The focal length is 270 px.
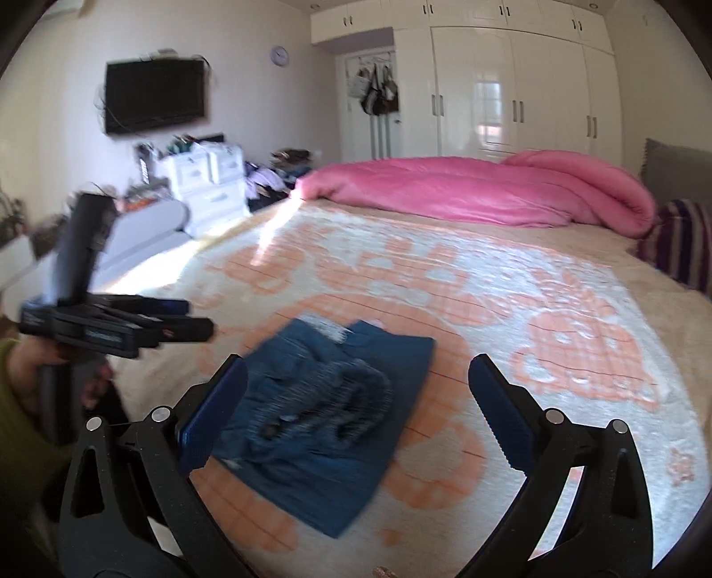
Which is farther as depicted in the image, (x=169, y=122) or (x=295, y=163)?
(x=295, y=163)

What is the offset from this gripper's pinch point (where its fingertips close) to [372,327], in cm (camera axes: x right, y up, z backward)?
(1.9, -1.7, -20.8)

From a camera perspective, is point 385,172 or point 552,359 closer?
point 552,359

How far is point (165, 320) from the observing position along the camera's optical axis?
15.0 cm

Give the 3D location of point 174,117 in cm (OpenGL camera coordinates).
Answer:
(-117.5, 108.4, -122.7)

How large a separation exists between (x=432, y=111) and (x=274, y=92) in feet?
4.976

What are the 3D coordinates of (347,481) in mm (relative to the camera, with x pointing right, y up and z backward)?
(-7, -149, -168)

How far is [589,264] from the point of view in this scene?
487 millimetres

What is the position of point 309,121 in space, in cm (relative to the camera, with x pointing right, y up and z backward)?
(-51.9, 180.1, -260.0)

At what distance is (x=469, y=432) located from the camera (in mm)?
207

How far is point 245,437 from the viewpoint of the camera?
20.1 centimetres

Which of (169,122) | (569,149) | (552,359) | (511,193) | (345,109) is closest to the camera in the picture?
(552,359)

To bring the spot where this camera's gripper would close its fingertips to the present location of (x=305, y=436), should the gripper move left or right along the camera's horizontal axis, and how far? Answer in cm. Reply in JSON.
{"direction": "left", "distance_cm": 4.4}

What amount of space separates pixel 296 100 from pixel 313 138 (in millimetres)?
519

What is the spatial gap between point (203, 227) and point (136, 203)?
457mm

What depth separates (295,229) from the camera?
29.65 inches

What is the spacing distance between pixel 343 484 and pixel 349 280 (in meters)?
0.352

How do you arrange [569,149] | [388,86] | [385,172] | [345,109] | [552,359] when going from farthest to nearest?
[345,109], [388,86], [569,149], [385,172], [552,359]

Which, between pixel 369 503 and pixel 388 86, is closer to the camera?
pixel 369 503

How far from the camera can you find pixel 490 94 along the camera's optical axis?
184.2 cm

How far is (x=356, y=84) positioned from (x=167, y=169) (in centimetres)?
268.2

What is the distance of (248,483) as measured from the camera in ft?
0.539

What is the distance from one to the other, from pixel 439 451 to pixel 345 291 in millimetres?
300

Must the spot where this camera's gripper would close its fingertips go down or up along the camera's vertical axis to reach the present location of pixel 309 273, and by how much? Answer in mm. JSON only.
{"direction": "up", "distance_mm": 58}

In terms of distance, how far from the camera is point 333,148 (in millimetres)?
3163

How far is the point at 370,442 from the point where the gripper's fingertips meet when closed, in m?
0.117

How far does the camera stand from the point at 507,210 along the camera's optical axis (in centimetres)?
74.7
